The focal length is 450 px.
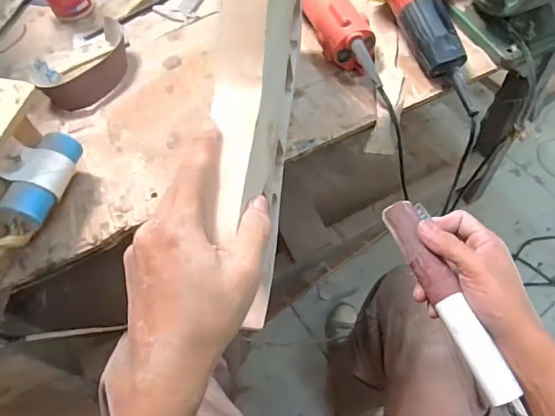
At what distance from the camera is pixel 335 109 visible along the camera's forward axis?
0.59 metres

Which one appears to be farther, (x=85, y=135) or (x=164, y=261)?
(x=85, y=135)

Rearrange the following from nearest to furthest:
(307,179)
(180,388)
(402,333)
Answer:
(180,388) → (402,333) → (307,179)

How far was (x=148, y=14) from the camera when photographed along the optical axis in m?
0.71

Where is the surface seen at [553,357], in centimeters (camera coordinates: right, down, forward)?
(23.0, 12.3, 37.8)

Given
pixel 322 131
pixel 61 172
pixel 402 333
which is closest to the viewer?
pixel 61 172

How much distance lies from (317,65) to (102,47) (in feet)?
1.10

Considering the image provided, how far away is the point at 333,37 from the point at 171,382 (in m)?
0.46

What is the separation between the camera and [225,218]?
0.32 meters

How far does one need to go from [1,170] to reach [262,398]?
834 millimetres

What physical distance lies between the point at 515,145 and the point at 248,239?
126.9 centimetres

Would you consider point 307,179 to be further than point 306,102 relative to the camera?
Yes

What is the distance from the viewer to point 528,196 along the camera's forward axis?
1261 mm

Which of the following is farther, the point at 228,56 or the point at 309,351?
the point at 309,351

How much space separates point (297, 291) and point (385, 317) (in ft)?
1.89

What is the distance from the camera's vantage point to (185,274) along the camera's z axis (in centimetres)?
28.4

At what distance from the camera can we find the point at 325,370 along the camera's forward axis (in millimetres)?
1139

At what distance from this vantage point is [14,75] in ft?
2.23

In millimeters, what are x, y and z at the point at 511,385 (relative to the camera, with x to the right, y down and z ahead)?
(197, 146, 385)

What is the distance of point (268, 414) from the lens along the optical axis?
1.11 m

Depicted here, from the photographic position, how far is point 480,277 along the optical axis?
1.312ft

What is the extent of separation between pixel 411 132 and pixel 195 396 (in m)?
1.26

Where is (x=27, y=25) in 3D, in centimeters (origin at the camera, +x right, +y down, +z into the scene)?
(-40.5, -29.9, 72.4)
